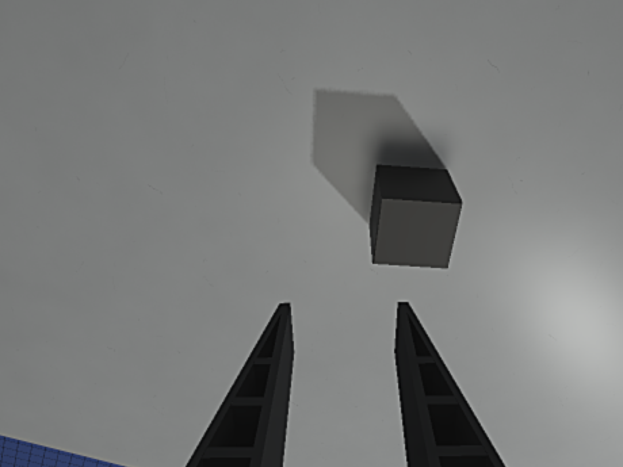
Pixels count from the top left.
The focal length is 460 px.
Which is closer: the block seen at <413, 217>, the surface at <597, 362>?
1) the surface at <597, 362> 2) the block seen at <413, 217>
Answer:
2) the block seen at <413, 217>
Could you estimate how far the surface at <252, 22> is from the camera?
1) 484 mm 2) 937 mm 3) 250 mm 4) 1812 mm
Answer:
3) 250 mm
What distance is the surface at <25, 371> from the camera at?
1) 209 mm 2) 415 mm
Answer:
2) 415 mm
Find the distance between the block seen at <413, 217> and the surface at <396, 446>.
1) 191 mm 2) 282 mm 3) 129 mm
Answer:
2) 282 mm
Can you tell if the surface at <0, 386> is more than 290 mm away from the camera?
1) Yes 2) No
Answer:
1) Yes
